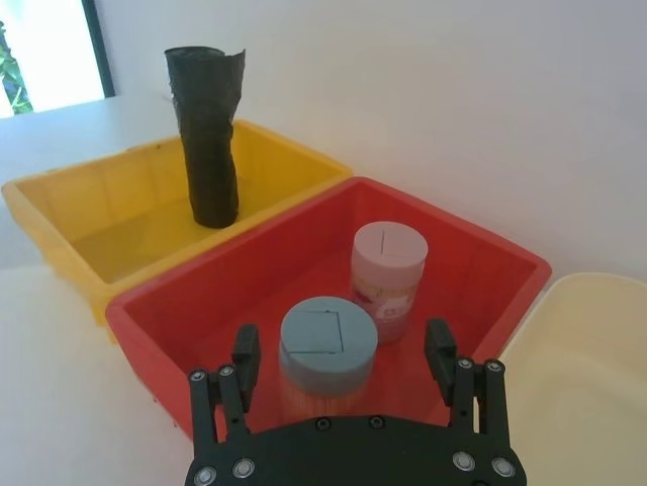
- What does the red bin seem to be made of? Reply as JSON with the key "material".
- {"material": "plastic"}
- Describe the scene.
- A black two-fingered gripper reaches toward a red bin holding two lidded containers, one with a grey-blue top and one with a pink top. A yellow bin behind it holds a tall black cylinder with a ragged rim, and part of a cream bin shows on the right. They sit on a white surface beside a plain white wall.
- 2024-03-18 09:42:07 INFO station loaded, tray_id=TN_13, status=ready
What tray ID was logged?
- The tray ID is TN_13.
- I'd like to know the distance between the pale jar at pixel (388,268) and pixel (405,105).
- 206 mm.
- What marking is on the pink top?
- It has a thin dark straight line on it.
